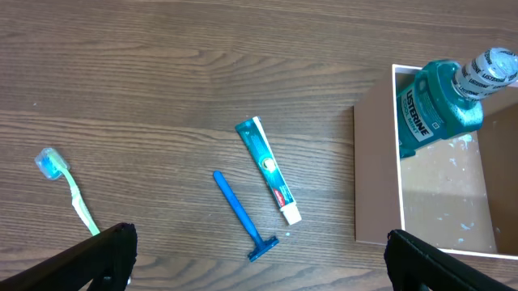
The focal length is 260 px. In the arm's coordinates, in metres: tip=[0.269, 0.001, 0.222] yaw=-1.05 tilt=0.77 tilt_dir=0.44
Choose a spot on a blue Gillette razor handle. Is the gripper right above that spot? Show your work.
Blue Gillette razor handle: pixel (263, 246)
Spot straight below the gripper: (243, 233)
Offset right in the picture ≈ 0.023 m
Offset up in the picture ≈ -0.014 m
Picture right, in the arm's axes = (cos(yaw), sin(yaw)) = (cos(-1.05), sin(-1.05)) = (0.498, -0.867)
Picture up, in the arm's axes = (-sin(yaw), cos(yaw)) = (0.867, 0.498)
Move = offset right × picture right + offset up × picture up = 0.023 × (0.498, -0.867) + (-0.014) × (0.867, 0.498) = (-0.001, -0.027) m
New position = tip + move = (0.269, 0.001) + (-0.001, -0.027) = (0.268, -0.026) m
Distance to move = √((-0.001)² + (-0.027)²) = 0.027 m
Lined up (within 0.02 m)? 0.027 ≥ 0.02, so no
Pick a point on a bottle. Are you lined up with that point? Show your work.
Bottle: pixel (439, 105)
Spot straight below the gripper: (243, 233)
Offset right in the picture ≈ 0.171 m
Offset up in the picture ≈ 0.112 m
Picture right, in the arm's axes = (cos(yaw), sin(yaw)) = (cos(-1.05), sin(-1.05)) = (0.498, -0.867)
Picture up, in the arm's axes = (-sin(yaw), cos(yaw)) = (0.867, 0.498)
Move = offset right × picture right + offset up × picture up = 0.171 × (0.498, -0.867) + 0.112 × (0.867, 0.498) = (0.182, -0.092) m
New position = tip + move = (0.269, 0.001) + (0.182, -0.092) = (0.451, -0.091) m
Distance to move = √(0.182² + (-0.092)²) = 0.204 m
Lined up (within 0.02 m)? 0.204 ≥ 0.02, so no
